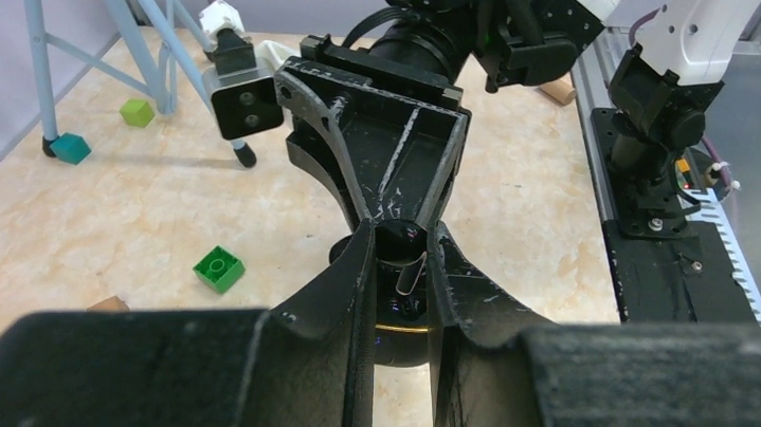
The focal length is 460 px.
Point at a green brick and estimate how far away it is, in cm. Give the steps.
Pixel: (220, 267)
Edge pixels: (205, 256), (234, 283)
Size in the image = sqrt((234 - 205)**2 + (283 - 256)**2) = 40 px
Physical size ~ 3.9 cm
Distance from the camera = focal length * physical size / size in the image = 460 * 3.9 / 40 = 44.9 cm
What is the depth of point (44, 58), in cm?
47.3
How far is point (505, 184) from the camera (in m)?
0.521
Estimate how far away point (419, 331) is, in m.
0.179
